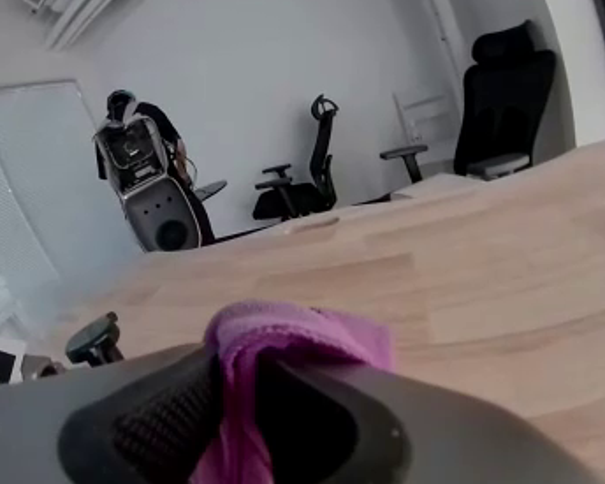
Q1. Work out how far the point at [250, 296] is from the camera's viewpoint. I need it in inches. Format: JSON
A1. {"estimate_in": 15.7}

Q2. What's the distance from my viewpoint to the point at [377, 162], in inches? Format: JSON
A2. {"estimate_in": 79.5}

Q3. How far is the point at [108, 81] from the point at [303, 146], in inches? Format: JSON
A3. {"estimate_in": 85.4}

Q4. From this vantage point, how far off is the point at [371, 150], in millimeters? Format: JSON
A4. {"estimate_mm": 1980}

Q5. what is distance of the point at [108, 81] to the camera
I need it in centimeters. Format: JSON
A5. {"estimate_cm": 195.9}

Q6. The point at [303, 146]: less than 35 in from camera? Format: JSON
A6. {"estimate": false}

